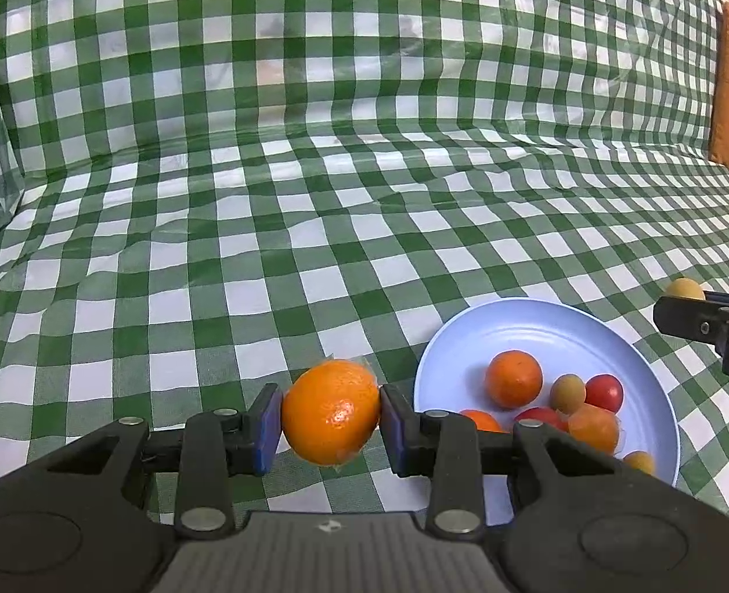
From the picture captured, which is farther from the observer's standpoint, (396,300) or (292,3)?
(292,3)

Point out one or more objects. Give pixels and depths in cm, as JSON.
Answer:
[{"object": "red tomato", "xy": [605, 392], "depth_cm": 26.2}, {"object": "light blue plate", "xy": [461, 343], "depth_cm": 30.4}, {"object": "tangerine", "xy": [513, 379], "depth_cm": 26.2}, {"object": "yellow-brown longan", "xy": [567, 392], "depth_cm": 26.6}]

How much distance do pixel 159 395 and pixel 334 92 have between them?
1.377 feet

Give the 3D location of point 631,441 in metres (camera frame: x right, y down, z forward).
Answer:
(0.196, 0.105, 0.259)

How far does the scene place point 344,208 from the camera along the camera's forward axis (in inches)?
16.55

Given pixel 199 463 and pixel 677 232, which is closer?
pixel 199 463

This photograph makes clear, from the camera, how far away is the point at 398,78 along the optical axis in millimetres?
518

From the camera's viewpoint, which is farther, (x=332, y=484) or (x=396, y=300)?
(x=396, y=300)

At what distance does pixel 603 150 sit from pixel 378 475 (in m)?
0.62

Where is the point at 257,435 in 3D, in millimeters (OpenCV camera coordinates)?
(-26, 34, 100)

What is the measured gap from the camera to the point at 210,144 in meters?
0.48

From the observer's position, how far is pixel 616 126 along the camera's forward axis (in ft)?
2.17

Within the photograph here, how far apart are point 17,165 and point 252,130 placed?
0.952ft

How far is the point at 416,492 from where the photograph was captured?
9.09 inches

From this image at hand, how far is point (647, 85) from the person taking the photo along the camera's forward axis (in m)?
0.64

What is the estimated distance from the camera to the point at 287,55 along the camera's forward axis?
0.46 m

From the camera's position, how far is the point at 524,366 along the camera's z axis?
26.5 centimetres

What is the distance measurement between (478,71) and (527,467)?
603 mm
